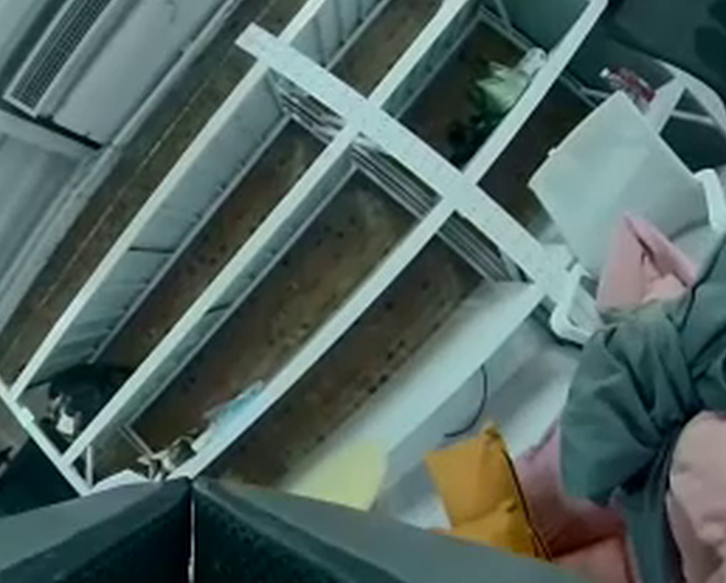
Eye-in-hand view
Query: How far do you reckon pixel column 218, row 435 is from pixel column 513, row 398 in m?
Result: Approx. 1.34m
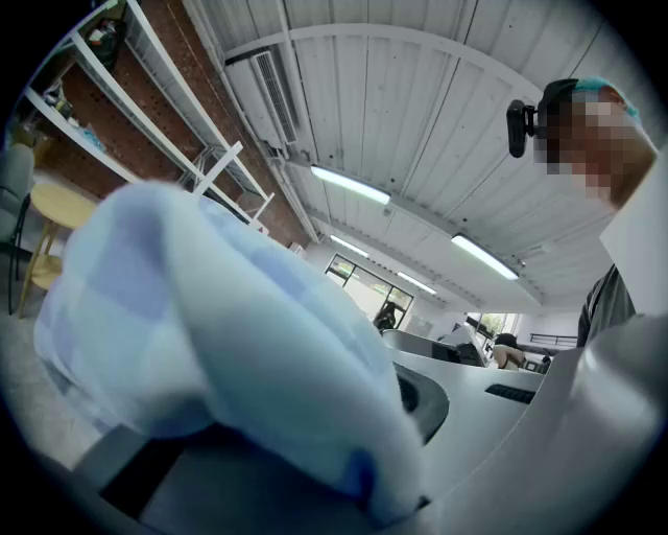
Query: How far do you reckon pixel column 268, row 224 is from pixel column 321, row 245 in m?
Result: Approx. 2.91m
